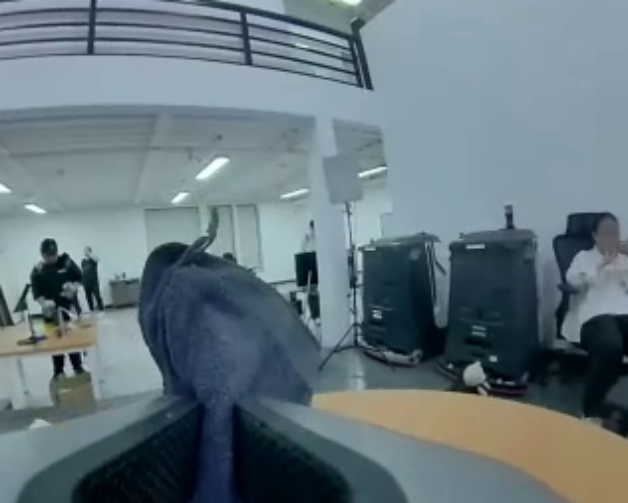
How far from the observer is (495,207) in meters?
2.340

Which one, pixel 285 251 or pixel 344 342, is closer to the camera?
pixel 344 342

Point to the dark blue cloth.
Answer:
(211, 329)

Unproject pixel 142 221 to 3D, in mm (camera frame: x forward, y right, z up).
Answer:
(4831, -3107, 568)

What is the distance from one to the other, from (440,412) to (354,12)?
18.884ft

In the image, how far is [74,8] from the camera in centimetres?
152.8

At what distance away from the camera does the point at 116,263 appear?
14.913 feet

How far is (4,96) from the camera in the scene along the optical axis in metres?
1.211

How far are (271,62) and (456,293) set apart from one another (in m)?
2.579

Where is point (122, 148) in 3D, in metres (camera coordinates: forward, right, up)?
(2.754, -2.068, 1.190)

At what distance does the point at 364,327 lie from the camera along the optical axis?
259.8 cm

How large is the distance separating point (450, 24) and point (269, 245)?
419.5cm

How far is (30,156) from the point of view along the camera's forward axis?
2.183 meters

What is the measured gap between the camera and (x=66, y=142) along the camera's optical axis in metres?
2.236

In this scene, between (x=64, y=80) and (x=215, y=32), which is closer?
(x=64, y=80)

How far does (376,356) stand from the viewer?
2453 millimetres

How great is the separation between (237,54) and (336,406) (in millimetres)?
2927

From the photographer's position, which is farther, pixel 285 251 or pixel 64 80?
pixel 285 251
